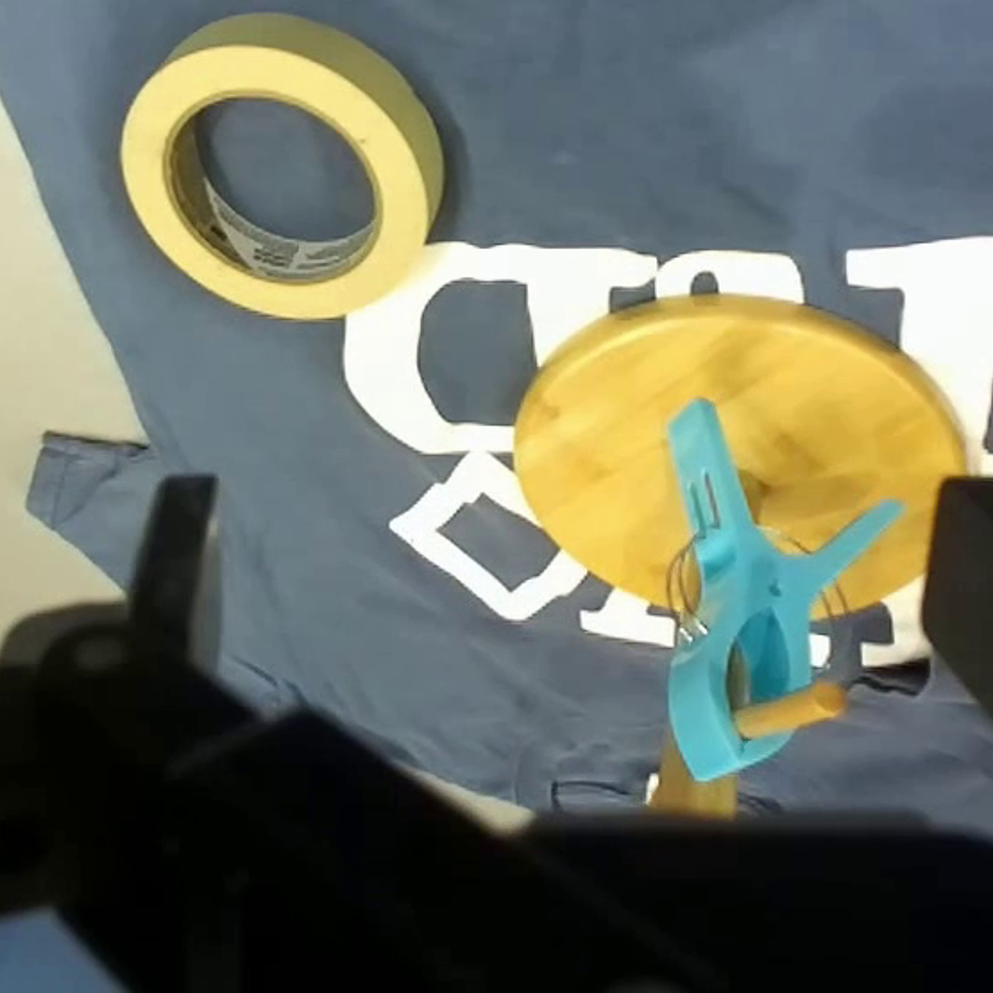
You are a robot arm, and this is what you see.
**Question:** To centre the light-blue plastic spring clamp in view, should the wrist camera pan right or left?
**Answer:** right

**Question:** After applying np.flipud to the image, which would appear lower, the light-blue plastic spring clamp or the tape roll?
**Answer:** the tape roll

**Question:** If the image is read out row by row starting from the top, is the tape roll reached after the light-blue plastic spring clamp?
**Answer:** no

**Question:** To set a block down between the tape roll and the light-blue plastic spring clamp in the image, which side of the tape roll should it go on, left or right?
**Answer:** right

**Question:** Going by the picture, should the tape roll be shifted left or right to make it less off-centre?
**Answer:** right

